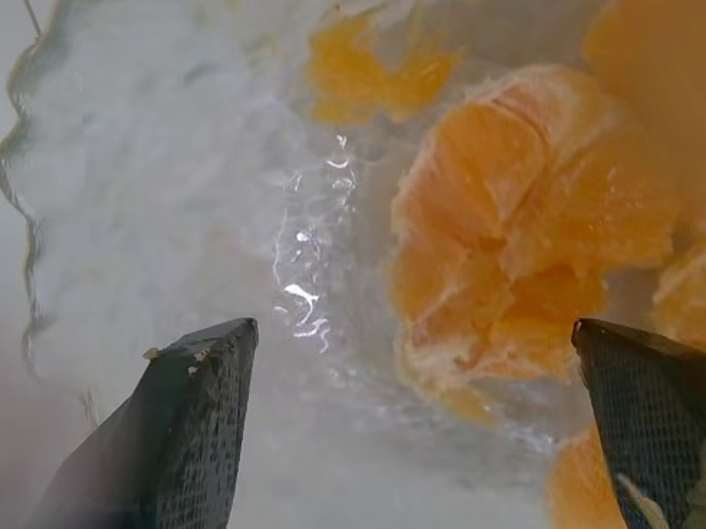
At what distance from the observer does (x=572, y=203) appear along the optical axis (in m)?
0.10

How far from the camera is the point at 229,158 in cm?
14.2

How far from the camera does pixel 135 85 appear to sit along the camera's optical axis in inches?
5.65

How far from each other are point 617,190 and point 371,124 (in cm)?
5.2

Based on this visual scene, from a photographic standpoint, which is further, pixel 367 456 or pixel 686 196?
pixel 367 456

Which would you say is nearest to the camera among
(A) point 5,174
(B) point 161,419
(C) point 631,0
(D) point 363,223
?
(B) point 161,419

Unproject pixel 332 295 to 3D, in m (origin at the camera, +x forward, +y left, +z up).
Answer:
(0.145, 0.005, -0.008)

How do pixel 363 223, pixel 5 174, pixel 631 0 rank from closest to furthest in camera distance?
pixel 631 0
pixel 363 223
pixel 5 174

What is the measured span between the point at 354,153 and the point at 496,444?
0.254 ft

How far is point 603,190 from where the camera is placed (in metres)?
0.09

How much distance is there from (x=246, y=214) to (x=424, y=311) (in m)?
0.06

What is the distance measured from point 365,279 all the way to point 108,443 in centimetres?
8.3

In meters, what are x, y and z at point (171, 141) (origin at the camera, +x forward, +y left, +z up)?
(0.147, 0.046, 0.031)

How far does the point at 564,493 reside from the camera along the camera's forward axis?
10.6cm

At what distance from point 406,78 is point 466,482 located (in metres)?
0.10

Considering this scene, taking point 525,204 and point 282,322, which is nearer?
point 525,204

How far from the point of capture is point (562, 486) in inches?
4.16

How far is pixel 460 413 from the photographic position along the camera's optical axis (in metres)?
0.14

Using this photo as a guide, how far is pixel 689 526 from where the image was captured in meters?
0.07

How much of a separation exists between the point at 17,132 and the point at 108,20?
0.05 meters

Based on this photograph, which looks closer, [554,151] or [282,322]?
[554,151]

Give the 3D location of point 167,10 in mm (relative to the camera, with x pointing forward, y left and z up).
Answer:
(132, 42, 58)

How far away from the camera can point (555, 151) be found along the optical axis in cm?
9.3
